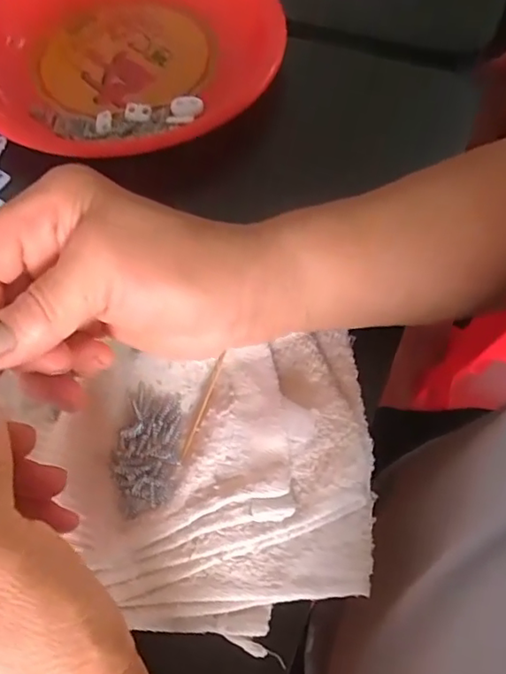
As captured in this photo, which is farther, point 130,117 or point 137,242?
point 130,117

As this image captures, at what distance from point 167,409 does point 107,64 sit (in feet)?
0.959

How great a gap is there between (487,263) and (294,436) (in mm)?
131

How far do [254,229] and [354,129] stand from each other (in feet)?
1.051

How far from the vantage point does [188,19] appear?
47.0cm

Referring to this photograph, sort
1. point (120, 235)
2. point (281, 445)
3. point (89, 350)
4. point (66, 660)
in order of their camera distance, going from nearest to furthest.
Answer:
point (66, 660), point (120, 235), point (89, 350), point (281, 445)

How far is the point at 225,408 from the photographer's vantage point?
282mm

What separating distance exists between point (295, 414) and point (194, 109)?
245 millimetres

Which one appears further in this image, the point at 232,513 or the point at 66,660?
the point at 232,513

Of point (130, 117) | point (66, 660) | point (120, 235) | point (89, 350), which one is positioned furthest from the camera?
point (130, 117)

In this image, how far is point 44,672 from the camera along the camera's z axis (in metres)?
0.161

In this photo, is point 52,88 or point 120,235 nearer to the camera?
point 120,235

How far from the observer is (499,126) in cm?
122.9

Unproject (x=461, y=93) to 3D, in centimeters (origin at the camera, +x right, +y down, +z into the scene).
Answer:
(16.0, -18.6, 48.8)

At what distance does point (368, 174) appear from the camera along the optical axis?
1.881ft

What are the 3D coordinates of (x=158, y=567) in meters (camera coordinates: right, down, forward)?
(-0.043, 0.105, 0.250)

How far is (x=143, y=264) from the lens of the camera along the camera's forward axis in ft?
0.684

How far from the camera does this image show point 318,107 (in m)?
0.517

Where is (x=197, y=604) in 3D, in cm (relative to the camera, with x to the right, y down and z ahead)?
(-2.5, 12.0, 24.5)

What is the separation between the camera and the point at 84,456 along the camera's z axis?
0.886ft

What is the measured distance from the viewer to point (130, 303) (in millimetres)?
214

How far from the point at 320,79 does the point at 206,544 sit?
38.8 cm

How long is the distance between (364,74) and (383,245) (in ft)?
0.875
